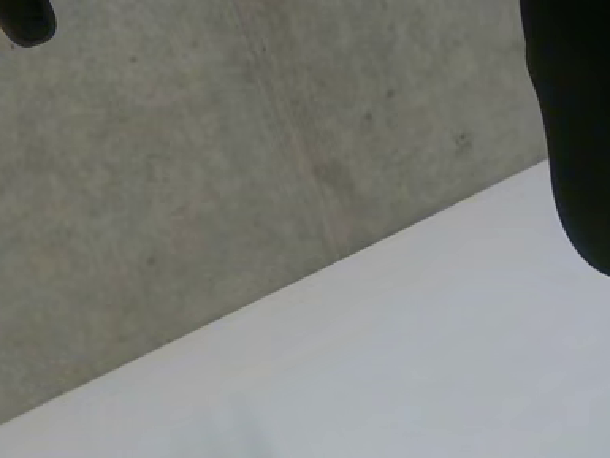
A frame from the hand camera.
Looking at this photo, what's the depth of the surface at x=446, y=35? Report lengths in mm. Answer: 770
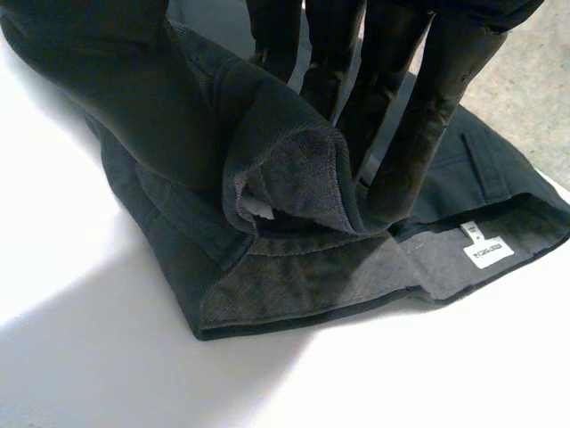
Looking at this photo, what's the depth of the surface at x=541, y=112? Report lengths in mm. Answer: 581
